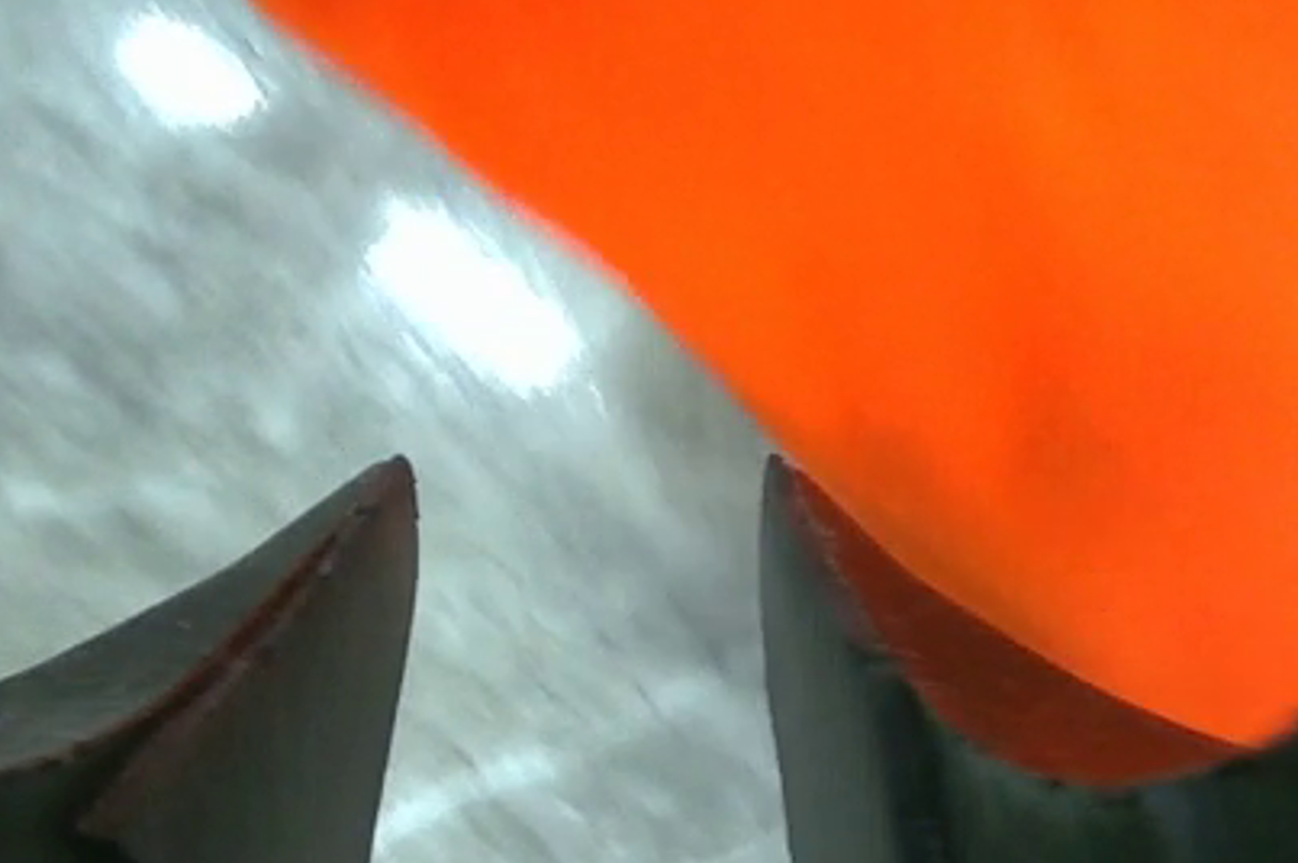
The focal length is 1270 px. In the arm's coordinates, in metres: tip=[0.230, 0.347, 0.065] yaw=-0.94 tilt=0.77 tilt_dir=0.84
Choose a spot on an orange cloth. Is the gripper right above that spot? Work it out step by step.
Orange cloth: at (1058, 8)
Spot straight below the gripper: (666, 417)
Gap right in the picture ≈ 0.055 m
Gap up in the picture ≈ 0.060 m
Picture right, in the arm's axes = (cos(yaw), sin(yaw)) = (cos(-0.94), sin(-0.94)) = (0.590, -0.808)
Picture up, in the arm's axes = (-sin(yaw), cos(yaw)) = (0.808, 0.590)
Move = gap right × picture right + gap up × picture up = 0.055 × (0.590, -0.808) + 0.060 × (0.808, 0.590) = (0.081, -0.009) m
Target = tip + move = (0.230, 0.347) + (0.081, -0.009) = (0.311, 0.338) m
Distance to move = √(0.081² + (-0.009)²) = 0.081 m
Lined up (within 0.02 m)? 0.081 ≥ 0.02, so no
